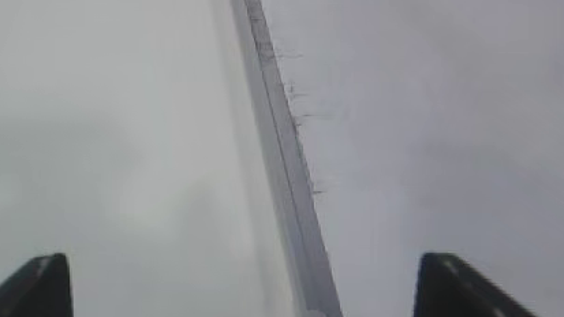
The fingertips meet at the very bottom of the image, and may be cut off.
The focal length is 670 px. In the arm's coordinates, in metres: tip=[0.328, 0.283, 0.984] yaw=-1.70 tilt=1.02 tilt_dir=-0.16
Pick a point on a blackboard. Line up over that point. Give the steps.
Blackboard: pixel (434, 122)
Going straight down, the gripper lands: below the image
Offset right in the image ~ 0.123 m
Offset up in the image ~ 0.190 m
Image right, in the arm's axes = (cos(yaw), sin(yaw)) = (cos(-1.70), sin(-1.70)) = (-0.129, -0.992)
Image up, in the arm's axes = (-sin(yaw), cos(yaw)) = (0.992, -0.129)
Move = offset right * image right + offset up * image up = 0.123 * (-0.129, -0.992) + 0.190 * (0.992, -0.129) = (0.173, -0.147) m
Goal = tip + move = (0.328, 0.283) + (0.173, -0.147) = (0.501, 0.136) m
Distance to move = sqrt(0.173**2 + (-0.147)**2) = 0.227 m
Already lined up (within 0.02 m)? 0.227 >= 0.02, so no
